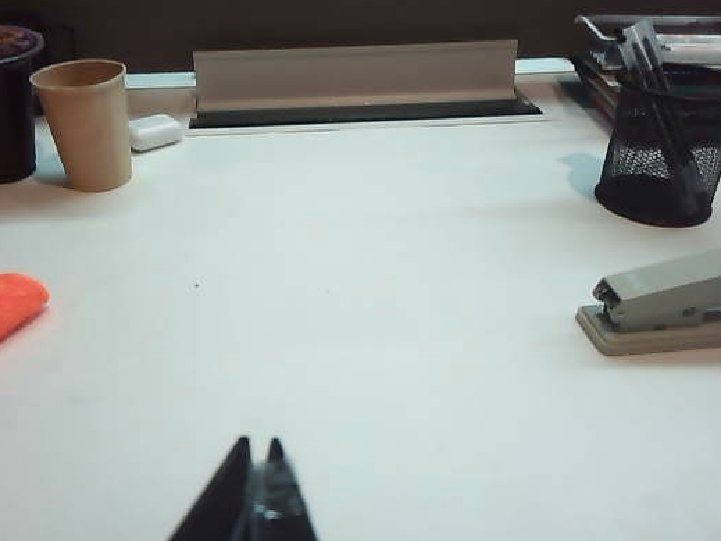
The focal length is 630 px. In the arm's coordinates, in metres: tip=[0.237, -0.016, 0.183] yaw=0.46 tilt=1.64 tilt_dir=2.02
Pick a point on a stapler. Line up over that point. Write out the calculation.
Stapler: at (677, 303)
Going straight down, the gripper lands: below the image
Error right in the image ≈ 0.198 m
Error up in the image ≈ 0.223 m
Image right, in the arm's axes = (cos(yaw), sin(yaw)) = (cos(0.46), sin(0.46)) = (0.896, 0.444)
Image up, in the arm's axes = (-sin(yaw), cos(yaw)) = (-0.444, 0.896)
Move = error right × image right + error up × image up = 0.198 × (0.896, 0.444) + 0.223 × (-0.444, 0.896) = (0.078, 0.288) m
New position = tip + move = (0.237, -0.016) + (0.078, 0.288) = (0.315, 0.272) m
Length of the move = √(0.078² + 0.288²) = 0.298 m
Already lined up (within 0.02 m)? 0.298 ≥ 0.02, so no
